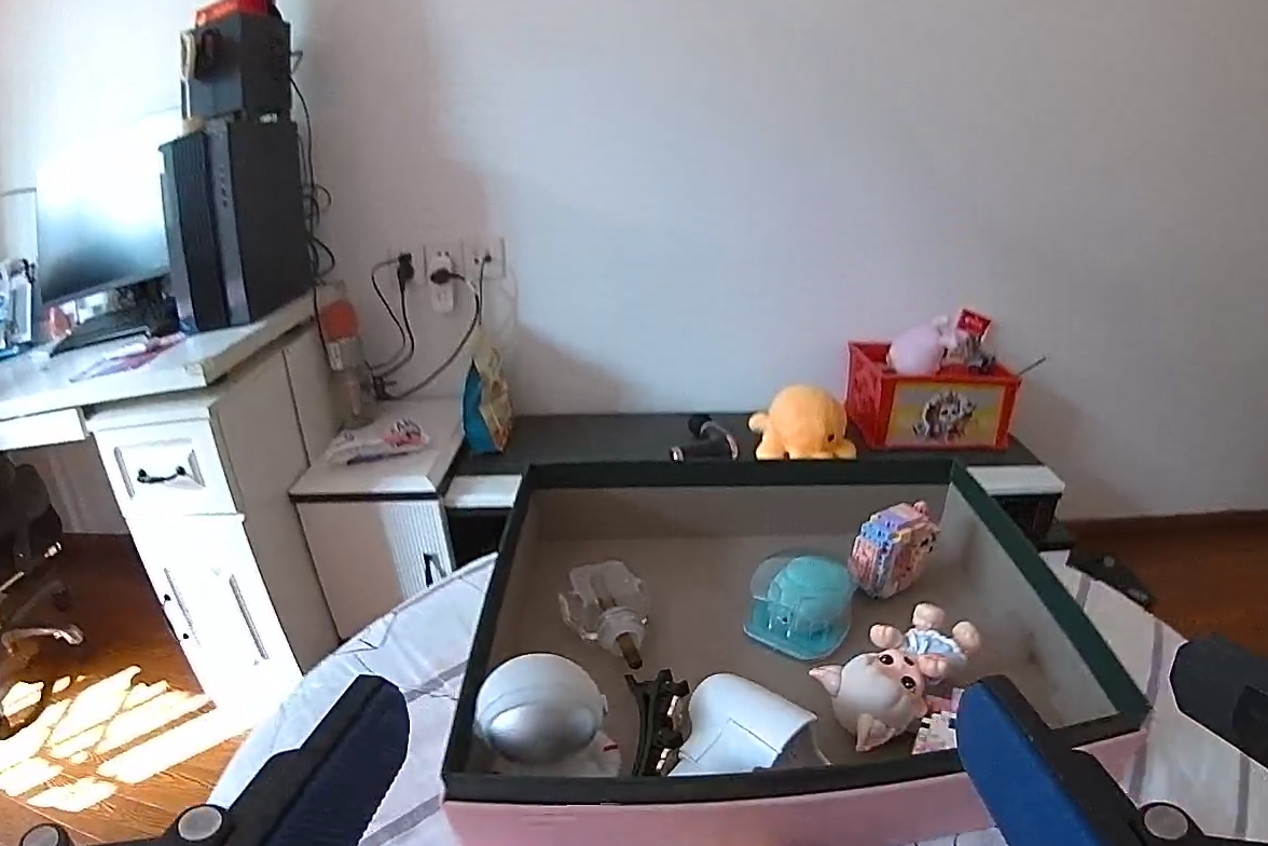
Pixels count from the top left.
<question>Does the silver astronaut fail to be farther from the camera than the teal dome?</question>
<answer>Yes.</answer>
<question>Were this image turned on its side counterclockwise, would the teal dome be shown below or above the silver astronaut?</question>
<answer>Above.</answer>
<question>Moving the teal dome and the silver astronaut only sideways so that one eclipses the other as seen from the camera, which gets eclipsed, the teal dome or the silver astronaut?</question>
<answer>The teal dome.</answer>
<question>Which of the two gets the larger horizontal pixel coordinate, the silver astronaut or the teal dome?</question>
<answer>The teal dome.</answer>
